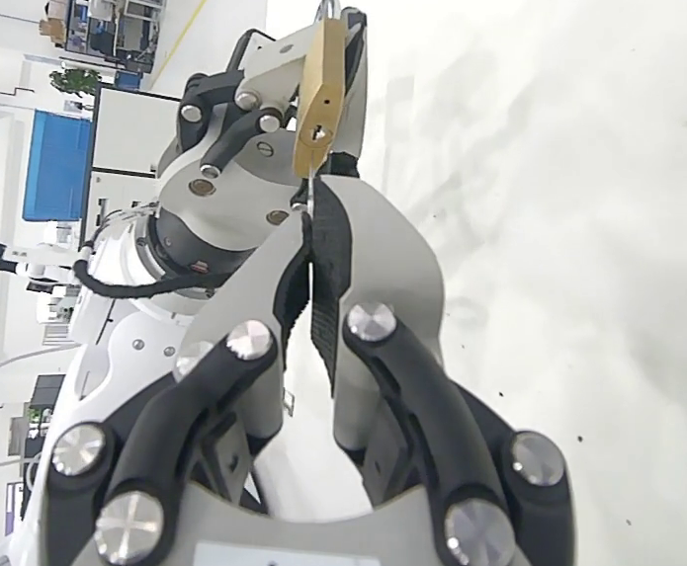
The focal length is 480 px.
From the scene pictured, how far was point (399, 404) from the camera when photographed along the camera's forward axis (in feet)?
0.265

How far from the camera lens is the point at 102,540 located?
0.190 ft

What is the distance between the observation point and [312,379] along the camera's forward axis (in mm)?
448

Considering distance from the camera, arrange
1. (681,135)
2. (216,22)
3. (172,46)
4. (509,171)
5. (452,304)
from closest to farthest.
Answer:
(681,135) < (509,171) < (452,304) < (216,22) < (172,46)

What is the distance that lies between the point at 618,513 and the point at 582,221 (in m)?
0.118

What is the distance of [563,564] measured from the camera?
0.222ft

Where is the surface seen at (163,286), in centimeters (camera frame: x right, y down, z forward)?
(-9.1, 0.2, 24.0)

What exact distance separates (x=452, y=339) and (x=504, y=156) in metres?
0.107

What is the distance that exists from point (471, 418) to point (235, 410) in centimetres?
3.8

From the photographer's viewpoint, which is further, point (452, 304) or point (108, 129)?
point (108, 129)

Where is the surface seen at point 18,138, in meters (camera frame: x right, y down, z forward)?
(-3.645, -1.597, 4.736)

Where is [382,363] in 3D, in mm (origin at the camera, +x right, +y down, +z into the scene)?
(7, 13, 85)

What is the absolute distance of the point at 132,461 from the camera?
6.8cm

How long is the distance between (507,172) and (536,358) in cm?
9.1

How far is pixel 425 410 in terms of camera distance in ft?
0.256

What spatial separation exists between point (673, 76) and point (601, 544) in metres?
0.188

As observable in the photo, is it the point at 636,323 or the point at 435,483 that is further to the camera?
the point at 636,323

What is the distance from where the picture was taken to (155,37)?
461.7 centimetres

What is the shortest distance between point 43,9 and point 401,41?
4.893m

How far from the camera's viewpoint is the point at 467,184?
0.270 meters

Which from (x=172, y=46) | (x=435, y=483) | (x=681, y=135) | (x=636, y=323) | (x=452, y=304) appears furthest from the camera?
(x=172, y=46)

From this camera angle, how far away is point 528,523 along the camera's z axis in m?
0.070

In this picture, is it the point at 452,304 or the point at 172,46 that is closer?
the point at 452,304
